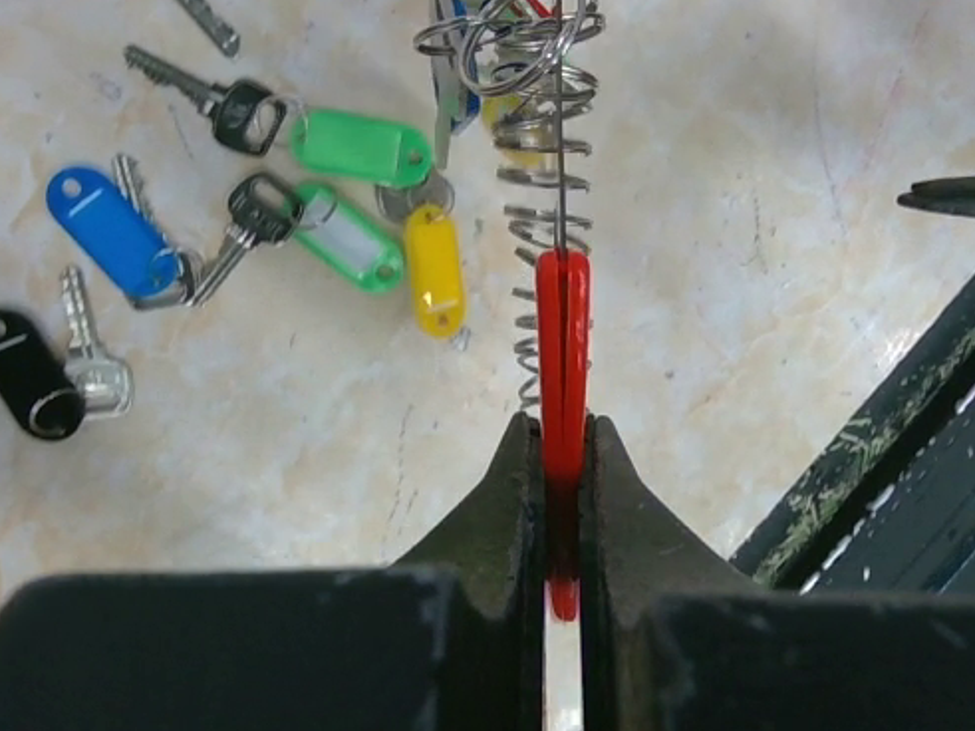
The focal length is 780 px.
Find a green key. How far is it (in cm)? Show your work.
Location: (380, 151)
Opposite edges: (290, 133), (431, 161)
Size in the image = √((431 - 290)² + (161 - 133)²) = 144 px
True size ≈ 4.9 cm
Depth = focal length · true size / size in the image = 780 · 4.9 / 144 = 26.5 cm
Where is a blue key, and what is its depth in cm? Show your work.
Location: (128, 247)
Opposite edges: (88, 252), (134, 209)
Size in the image = √((134 - 88)² + (252 - 209)²) = 63 px
True size ≈ 2.1 cm
Depth = focal length · true size / size in the image = 780 · 2.1 / 63 = 26.0 cm
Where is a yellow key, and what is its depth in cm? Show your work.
Location: (431, 255)
Opposite edges: (426, 205), (444, 339)
Size in the image = √((444 - 426)² + (339 - 205)²) = 135 px
True size ≈ 5.0 cm
Depth = focal length · true size / size in the image = 780 · 5.0 / 135 = 28.9 cm
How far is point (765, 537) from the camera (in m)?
0.381
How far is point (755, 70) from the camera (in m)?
0.309
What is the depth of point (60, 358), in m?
0.266
